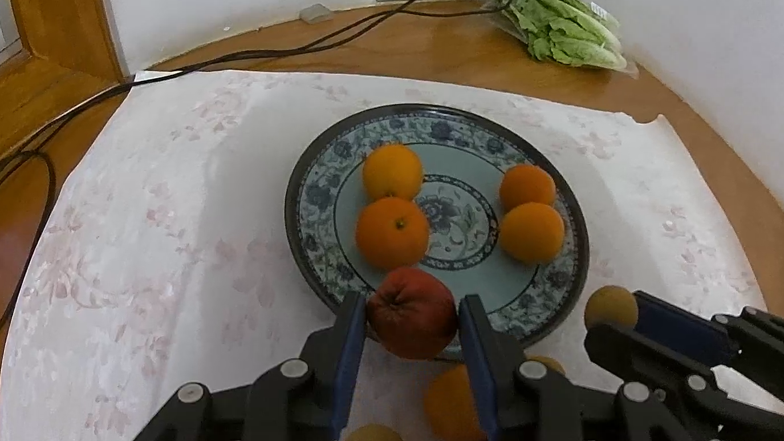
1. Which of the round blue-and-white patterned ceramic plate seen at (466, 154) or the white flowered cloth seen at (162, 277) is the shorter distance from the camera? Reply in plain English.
The white flowered cloth is nearer.
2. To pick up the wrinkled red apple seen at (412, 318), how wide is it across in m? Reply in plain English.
Looks like 0.030 m.
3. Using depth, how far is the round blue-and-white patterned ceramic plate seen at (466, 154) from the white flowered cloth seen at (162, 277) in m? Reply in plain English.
About 0.207 m, straight-line.
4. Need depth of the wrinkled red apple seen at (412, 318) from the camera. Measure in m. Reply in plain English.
It's about 0.108 m away.
